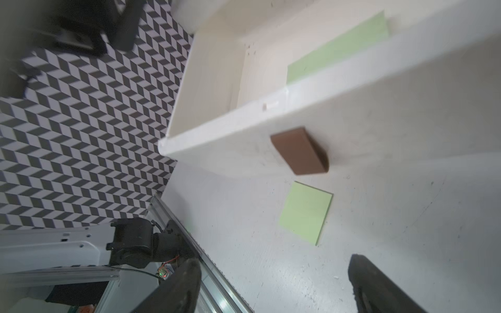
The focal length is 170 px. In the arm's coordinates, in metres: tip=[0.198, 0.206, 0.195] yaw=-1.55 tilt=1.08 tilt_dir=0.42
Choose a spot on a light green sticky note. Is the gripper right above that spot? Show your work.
Light green sticky note: at (306, 201)
Going straight down, the gripper lands at: (345, 262)
Offset right in the image ≈ -0.040 m
Offset up in the image ≈ 0.082 m
Image right, in the arm's axes = (cos(yaw), sin(yaw)) = (cos(-1.55), sin(-1.55)) = (0.021, -1.000)
Image up, in the arm's axes = (-sin(yaw), cos(yaw)) = (1.000, 0.021)
Move = offset right × image right + offset up × image up = -0.040 × (0.021, -1.000) + 0.082 × (1.000, 0.021) = (0.081, 0.042) m
New position = tip + move = (0.198, 0.206) + (0.081, 0.042) = (0.279, 0.248) m
Distance to move = √(0.081² + 0.042²) = 0.091 m
Lined up (within 0.02 m)? 0.091 ≥ 0.02, so no
